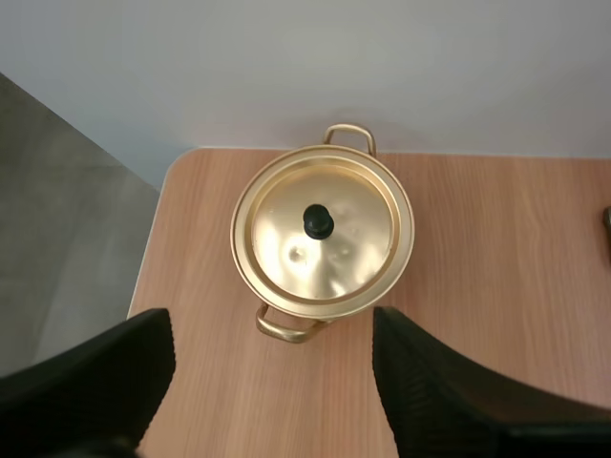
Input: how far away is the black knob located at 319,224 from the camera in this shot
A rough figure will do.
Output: Close to 13 inches.
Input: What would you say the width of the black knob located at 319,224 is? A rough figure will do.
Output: 1 inch, roughly.
